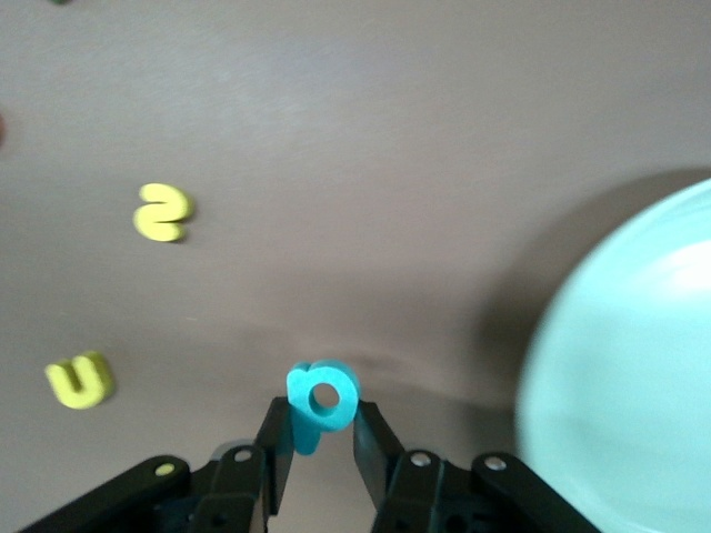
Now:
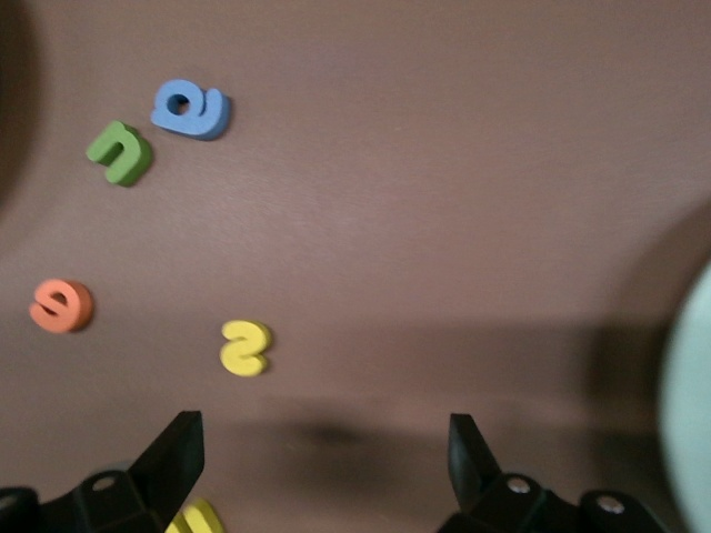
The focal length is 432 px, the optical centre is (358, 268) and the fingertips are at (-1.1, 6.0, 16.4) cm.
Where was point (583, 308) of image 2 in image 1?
[492, 258]
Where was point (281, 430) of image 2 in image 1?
[184, 302]
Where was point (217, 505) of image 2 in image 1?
[110, 360]
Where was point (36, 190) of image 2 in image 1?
out of view
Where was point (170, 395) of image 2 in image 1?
[74, 244]
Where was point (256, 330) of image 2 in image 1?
[179, 198]
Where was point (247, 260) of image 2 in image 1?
[182, 122]
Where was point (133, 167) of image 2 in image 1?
out of view
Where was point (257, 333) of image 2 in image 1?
[178, 201]
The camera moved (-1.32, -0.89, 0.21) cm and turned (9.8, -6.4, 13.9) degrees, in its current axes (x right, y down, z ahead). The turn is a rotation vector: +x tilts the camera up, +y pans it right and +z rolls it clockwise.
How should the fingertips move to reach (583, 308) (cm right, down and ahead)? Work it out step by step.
In image 1: (492, 258)
Lens distortion: small
With the camera's turn undone = (492, 258) rotated by (-9.8, 6.4, -13.9) degrees = (550, 293)
Shift in x = 550 − 583 = -33 px
Pixels from centre = 550 − 358 = 192 px
Depth = (focal length × move right − pixels from centre × move ahead) ÷ shift = (432 × (-1.32) − 192 × 0.21) ÷ (-33) = (-570.24 − 40.32) ÷ (-33) = -610.56 ÷ (-33) = 18.5 cm
Right of the camera ≈ 9.8 cm
Down from the camera ≈ 1.7 cm
Offset = (right, down, depth) − fingertips = (9.8, 1.7, 18.5) − (-1.1, 6.0, 16.4) = (10.9, -4.3, 2.1) cm
Between the fingers? no
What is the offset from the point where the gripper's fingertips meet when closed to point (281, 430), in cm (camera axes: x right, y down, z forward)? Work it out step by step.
In image 1: (184, 302)
Lens distortion: small
With the camera's turn undone = (184, 302) rotated by (-9.8, 6.4, -13.9) degrees = (254, 410)
Shift in x = 254 − 281 = -27 px
Pixels from centre = 254 − 358 = -104 px
Depth = (focal length × move right − pixels from centre × move ahead) ÷ shift = (432 × (-1.32) − (-104) × 0.21) ÷ (-27) = (-570.24 − (-21.84)) ÷ (-27) = -548.4 ÷ (-27) = 20.3 cm
Right of the camera = (x − centre x) × depth ÷ focal length = (281 − 358) × 20.3 ÷ 432 = -3.6 cm
Down from the camera = (y − centre y) × depth ÷ focal length = (430 − 268) × 20.3 ÷ 432 = 7.6 cm
Offset = (right, down, depth) − fingertips = (-3.6, 7.6, 20.3) − (-1.1, 6.0, 16.4) = (-2.5, 1.6, 3.9) cm
Between the fingers? no
